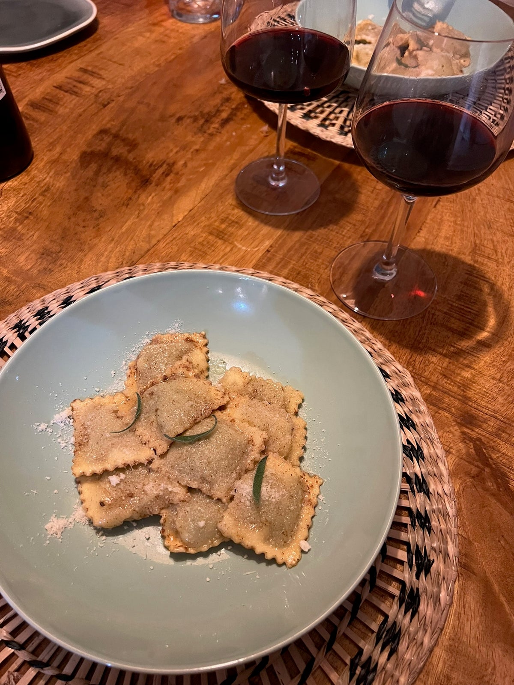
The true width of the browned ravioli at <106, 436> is 1.8 inches.
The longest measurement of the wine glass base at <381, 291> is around 3.3 inches.
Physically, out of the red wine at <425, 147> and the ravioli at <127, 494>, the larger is the red wine.
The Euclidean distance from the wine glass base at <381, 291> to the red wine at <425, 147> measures 5.5 inches.
